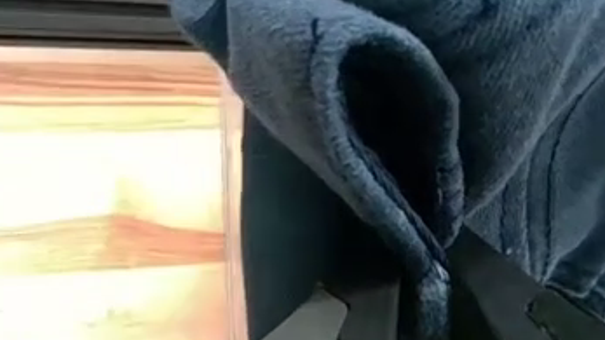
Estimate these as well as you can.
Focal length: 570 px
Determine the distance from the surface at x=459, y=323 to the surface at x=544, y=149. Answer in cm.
approximately 6.3 cm

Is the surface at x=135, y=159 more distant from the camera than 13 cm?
yes

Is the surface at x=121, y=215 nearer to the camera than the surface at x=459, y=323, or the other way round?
the surface at x=459, y=323

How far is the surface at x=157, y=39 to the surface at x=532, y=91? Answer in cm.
approximately 19.5 cm

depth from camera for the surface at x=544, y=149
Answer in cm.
approximately 12.3 cm

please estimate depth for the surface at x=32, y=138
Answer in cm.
approximately 24.4 cm

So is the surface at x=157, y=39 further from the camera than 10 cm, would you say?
yes

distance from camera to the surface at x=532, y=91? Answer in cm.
approximately 9.7 cm

